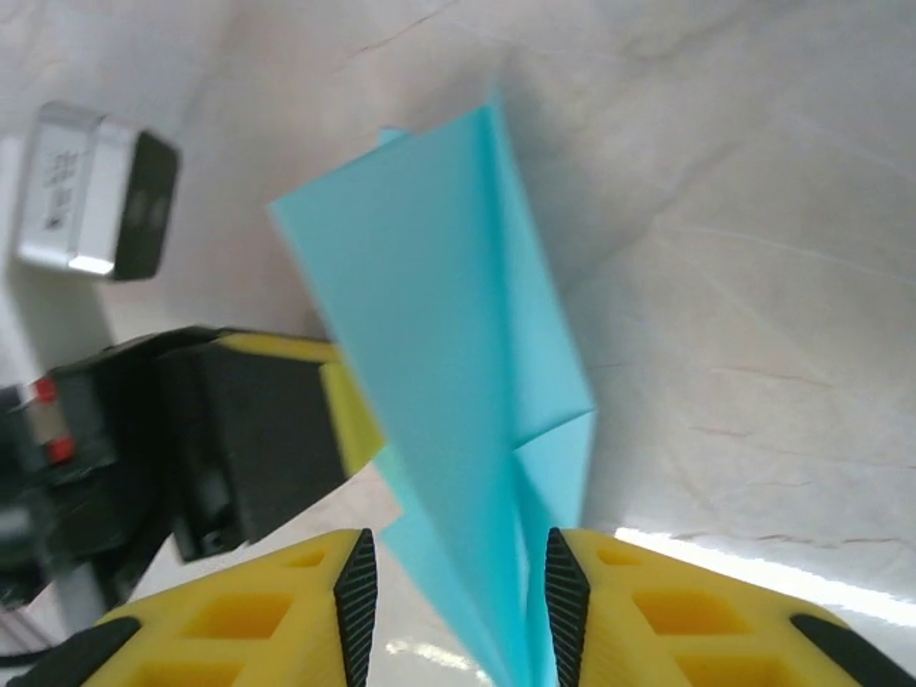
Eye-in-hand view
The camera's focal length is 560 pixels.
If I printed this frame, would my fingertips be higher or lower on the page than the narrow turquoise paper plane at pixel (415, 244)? lower
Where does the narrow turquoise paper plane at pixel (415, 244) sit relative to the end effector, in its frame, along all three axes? left by 0.011 metres, up by 0.033 metres and forward by 0.068 metres
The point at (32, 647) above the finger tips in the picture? no
